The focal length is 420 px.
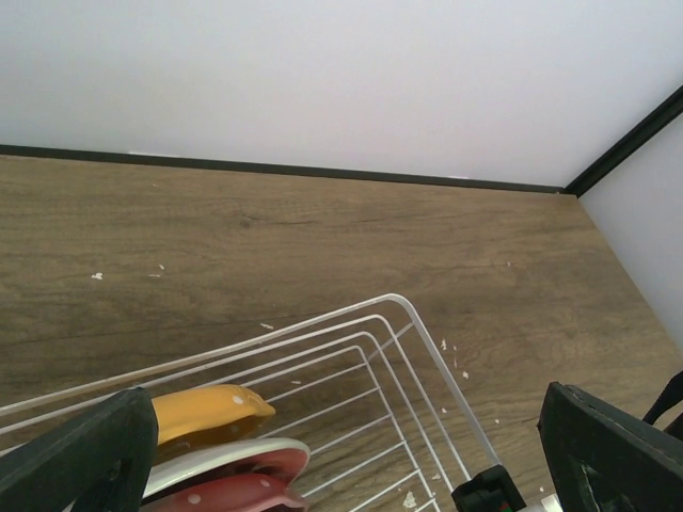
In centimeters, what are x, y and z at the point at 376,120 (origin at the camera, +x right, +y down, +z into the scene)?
(4.5, -20.8, 62.1)

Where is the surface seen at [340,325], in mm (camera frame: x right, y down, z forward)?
(-5, 73, 461)

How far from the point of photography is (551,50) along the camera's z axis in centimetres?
59.9

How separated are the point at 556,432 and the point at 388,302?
0.466 m

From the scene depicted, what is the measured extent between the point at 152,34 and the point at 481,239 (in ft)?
1.786

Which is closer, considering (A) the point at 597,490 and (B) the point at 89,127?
(A) the point at 597,490

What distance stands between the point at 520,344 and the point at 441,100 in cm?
37.7

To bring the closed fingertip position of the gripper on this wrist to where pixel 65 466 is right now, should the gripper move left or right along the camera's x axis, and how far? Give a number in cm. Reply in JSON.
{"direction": "left", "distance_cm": 4.5}

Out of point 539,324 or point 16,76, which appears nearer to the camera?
point 16,76

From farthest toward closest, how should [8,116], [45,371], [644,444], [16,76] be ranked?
1. [8,116]
2. [16,76]
3. [45,371]
4. [644,444]

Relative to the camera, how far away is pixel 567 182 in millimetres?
935

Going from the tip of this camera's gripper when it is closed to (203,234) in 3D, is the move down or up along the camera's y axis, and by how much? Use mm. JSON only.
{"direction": "up", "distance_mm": 66}

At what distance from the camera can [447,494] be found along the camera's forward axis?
17.28 inches

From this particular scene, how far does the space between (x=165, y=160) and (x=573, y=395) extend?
588 millimetres

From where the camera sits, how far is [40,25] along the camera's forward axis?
1.317 ft

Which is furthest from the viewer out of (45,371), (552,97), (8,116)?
(552,97)

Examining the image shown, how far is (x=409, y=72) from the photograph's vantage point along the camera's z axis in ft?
1.850

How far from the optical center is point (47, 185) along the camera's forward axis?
467mm

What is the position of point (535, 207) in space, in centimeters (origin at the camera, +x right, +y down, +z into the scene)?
(37.1, -10.3, 81.6)

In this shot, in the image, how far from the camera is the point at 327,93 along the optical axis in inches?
22.00

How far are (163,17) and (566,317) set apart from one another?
0.684 meters

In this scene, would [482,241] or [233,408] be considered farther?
[482,241]

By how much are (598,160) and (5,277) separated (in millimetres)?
1019

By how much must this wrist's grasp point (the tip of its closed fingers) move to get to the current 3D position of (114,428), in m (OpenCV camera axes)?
(-0.045, -0.003, -0.016)

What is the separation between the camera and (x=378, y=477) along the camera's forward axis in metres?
0.422

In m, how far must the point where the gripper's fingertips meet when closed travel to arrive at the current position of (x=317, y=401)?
0.369

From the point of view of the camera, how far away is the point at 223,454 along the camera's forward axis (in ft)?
0.634
